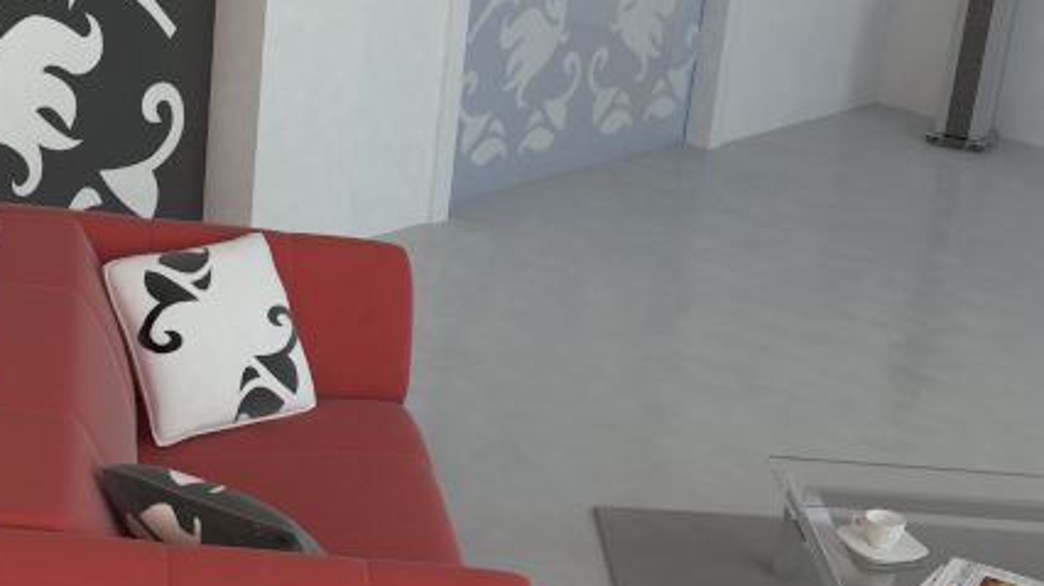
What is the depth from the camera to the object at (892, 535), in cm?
435.9
